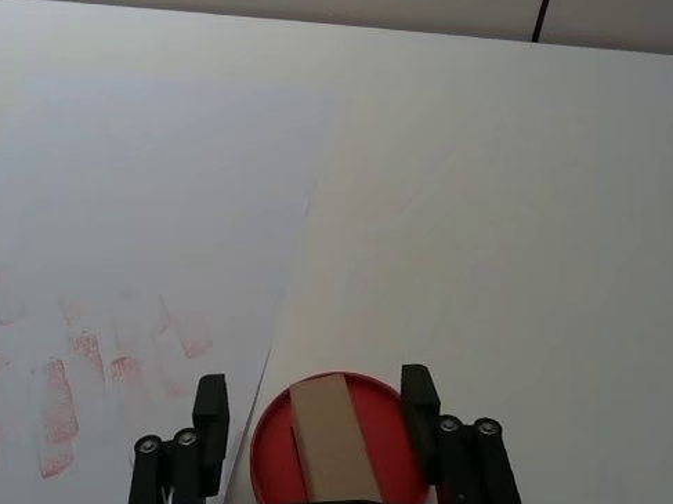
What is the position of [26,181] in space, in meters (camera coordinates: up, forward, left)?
(0.042, 0.309, 0.183)

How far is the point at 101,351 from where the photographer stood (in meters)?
0.236

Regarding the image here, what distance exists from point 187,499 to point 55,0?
1.623ft

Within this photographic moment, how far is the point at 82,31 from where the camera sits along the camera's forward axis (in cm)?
42.6

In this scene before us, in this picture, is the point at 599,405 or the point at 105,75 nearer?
the point at 599,405

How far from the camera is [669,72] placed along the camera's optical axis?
389 mm

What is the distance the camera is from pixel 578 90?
1.232 ft

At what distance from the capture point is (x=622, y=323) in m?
0.254

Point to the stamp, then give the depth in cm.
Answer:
(335, 442), 15.5 cm

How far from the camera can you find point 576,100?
1.210 feet

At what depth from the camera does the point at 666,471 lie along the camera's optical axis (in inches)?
8.30

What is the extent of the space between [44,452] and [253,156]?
7.70 inches

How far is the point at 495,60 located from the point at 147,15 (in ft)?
0.918

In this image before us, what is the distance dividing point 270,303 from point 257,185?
84 mm

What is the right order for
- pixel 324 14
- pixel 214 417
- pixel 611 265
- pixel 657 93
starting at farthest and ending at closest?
pixel 324 14 > pixel 657 93 > pixel 611 265 > pixel 214 417

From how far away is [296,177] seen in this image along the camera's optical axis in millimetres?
317

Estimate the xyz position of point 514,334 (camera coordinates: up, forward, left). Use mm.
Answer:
(-37, 250, -80)

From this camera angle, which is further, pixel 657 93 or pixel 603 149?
pixel 657 93
